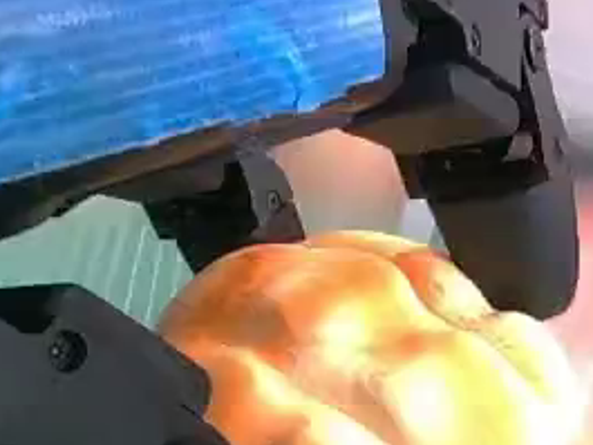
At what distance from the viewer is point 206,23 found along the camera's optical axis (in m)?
0.069

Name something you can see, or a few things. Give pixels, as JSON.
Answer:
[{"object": "roll", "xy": [388, 434]}]

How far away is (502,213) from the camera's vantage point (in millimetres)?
140

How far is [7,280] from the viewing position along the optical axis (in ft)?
1.370

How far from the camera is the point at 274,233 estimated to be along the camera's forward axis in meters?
0.162

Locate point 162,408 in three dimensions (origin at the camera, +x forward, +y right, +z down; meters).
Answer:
(0.091, -0.014, 0.019)

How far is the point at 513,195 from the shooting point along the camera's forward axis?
0.451ft

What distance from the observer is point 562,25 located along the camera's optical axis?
38.22 inches

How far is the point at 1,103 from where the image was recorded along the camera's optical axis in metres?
0.061

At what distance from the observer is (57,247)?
1.477ft

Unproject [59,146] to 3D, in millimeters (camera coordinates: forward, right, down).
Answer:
(63, -16, -5)
